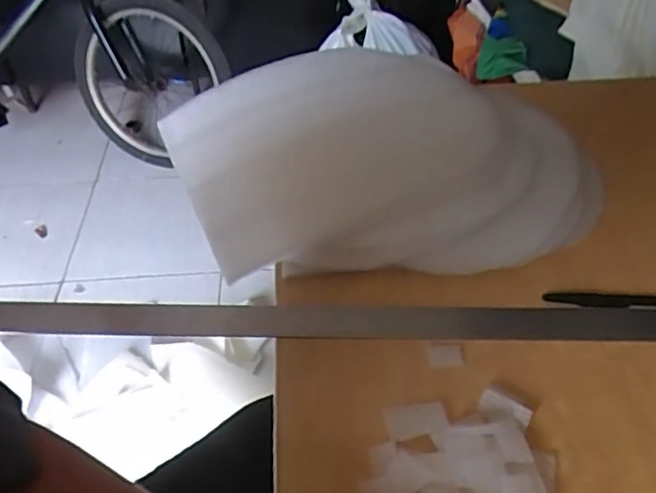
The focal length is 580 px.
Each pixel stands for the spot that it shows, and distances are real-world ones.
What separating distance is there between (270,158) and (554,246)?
25.7 cm

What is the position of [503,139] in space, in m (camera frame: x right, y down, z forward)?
(0.158, -0.096, 0.523)

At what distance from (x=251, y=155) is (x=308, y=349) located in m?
0.203

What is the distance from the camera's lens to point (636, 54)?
1.092 m

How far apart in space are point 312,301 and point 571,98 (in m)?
0.382

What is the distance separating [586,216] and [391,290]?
191 millimetres

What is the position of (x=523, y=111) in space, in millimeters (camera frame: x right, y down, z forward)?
(192, -132, 571)

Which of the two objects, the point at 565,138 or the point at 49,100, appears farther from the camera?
the point at 49,100

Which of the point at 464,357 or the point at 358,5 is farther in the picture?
the point at 358,5

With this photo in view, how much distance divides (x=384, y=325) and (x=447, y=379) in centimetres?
6.4

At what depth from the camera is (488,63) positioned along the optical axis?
4.285 feet

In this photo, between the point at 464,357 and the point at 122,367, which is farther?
the point at 122,367

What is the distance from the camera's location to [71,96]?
1.773 m

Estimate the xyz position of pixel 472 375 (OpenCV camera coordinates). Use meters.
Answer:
(0.101, 0.090, 0.406)

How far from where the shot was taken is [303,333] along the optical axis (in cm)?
43.8

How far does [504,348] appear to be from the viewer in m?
0.424

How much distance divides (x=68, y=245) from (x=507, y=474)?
4.746 feet

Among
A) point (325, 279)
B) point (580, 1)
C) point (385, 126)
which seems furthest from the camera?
point (580, 1)

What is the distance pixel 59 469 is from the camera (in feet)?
0.958

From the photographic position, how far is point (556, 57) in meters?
1.245

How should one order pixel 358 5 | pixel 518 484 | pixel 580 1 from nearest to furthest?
pixel 518 484 → pixel 580 1 → pixel 358 5

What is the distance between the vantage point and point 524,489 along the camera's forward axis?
33.9 centimetres

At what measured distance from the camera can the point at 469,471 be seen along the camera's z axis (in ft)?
1.133
